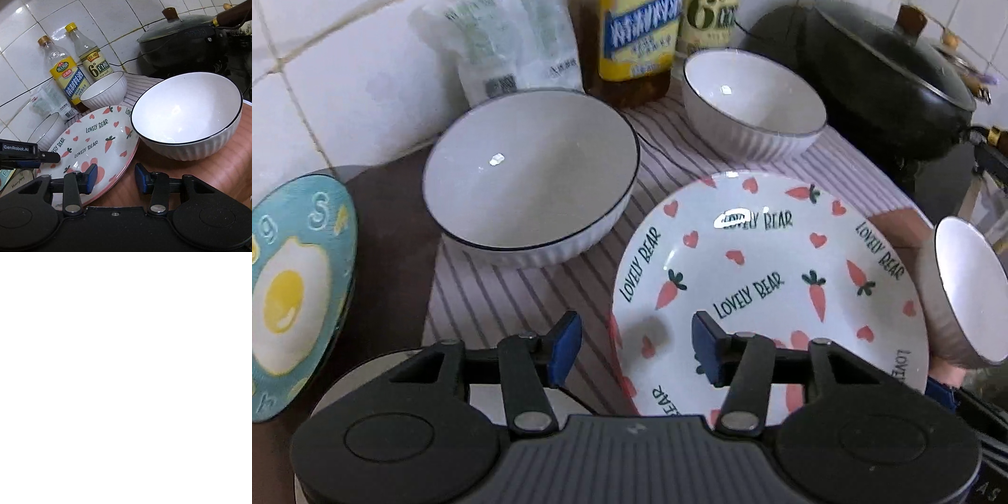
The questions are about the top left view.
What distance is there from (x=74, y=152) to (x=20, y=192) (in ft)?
0.564

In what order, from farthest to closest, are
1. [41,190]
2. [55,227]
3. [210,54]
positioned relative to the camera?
[210,54]
[41,190]
[55,227]

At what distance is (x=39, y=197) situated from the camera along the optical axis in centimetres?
5.6

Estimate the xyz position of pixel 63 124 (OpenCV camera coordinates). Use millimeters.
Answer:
(-146, -4, 317)

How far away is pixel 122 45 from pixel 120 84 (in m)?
0.254

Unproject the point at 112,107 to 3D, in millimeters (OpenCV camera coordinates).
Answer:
(-21, -30, 233)

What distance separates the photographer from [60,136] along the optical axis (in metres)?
0.263

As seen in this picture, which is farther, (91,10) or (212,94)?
(91,10)

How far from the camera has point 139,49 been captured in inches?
18.92

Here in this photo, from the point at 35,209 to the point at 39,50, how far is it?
46.7 cm

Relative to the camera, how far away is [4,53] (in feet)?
0.959

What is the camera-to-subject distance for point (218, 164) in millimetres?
125

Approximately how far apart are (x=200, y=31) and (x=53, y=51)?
372mm

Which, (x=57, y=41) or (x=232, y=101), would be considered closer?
(x=232, y=101)

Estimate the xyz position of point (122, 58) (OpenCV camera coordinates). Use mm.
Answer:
(-9, -240, 472)

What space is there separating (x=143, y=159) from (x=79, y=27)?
444 mm

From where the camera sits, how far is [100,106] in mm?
300

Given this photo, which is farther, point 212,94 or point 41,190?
point 212,94

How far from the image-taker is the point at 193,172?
0.134m

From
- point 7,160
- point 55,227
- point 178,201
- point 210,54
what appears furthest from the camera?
point 210,54

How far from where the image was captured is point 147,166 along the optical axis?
17.0 cm

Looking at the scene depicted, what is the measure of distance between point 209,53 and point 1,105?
0.610m

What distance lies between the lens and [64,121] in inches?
16.33
